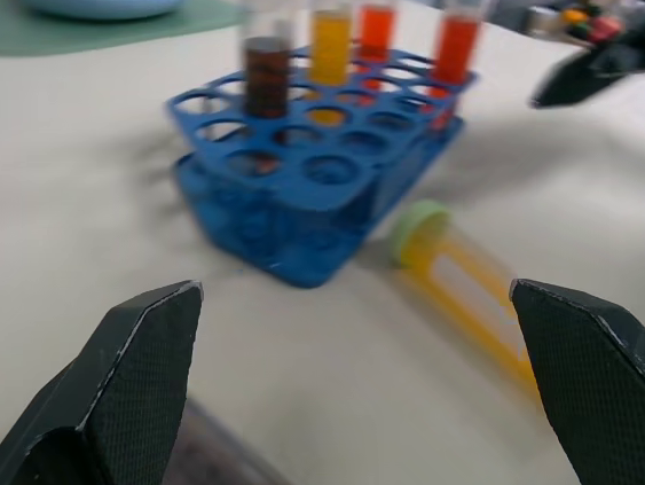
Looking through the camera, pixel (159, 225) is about 23.8 cm away.
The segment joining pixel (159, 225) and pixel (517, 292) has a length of 19.0 cm.
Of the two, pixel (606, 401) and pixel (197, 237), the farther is pixel (197, 237).
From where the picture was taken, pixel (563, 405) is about 8.2 cm away.
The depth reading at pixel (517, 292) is 10.0 cm.
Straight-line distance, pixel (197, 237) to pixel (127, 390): 17.3 cm.
